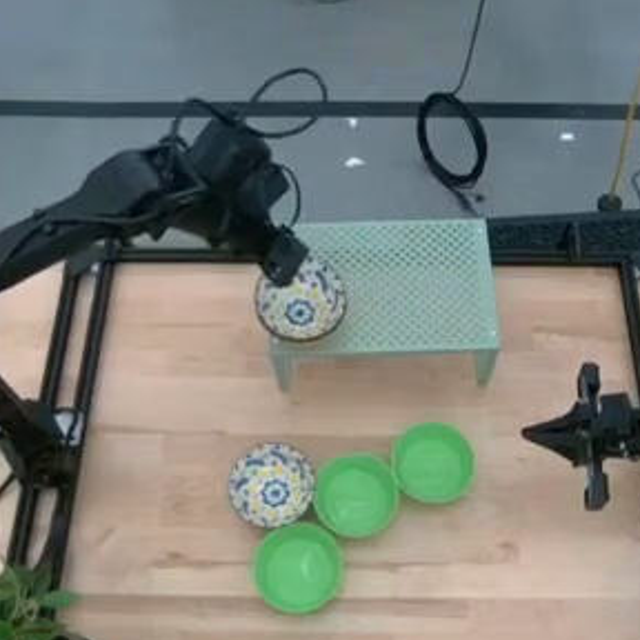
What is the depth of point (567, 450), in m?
0.892
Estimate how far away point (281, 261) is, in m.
0.798
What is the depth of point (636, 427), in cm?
85.4
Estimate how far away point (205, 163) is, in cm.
72.4
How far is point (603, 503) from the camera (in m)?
0.827
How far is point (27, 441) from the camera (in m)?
0.896
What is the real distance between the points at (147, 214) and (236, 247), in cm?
15.7
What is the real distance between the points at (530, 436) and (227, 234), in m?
0.444
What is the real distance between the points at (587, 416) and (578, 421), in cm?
1.4
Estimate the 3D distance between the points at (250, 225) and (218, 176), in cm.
9.3
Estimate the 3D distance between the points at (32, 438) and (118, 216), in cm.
37.3
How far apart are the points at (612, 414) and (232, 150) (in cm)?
51.1
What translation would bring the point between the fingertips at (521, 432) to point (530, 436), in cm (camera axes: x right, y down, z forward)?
1.0, 0.5, -0.6
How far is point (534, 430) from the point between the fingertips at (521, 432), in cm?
1.7
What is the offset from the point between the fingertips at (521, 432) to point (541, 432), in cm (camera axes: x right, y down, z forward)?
2.2, -0.1, -1.3
